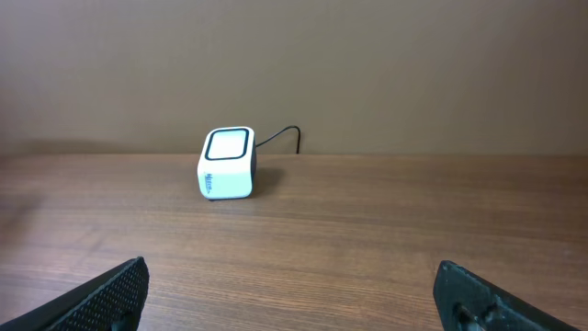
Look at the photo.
nearer item, point column 480, row 316 vs point column 257, row 243: point column 480, row 316
point column 123, row 138 depth value: 73.1 cm
more remote of point column 365, row 235 and point column 162, row 119: point column 162, row 119
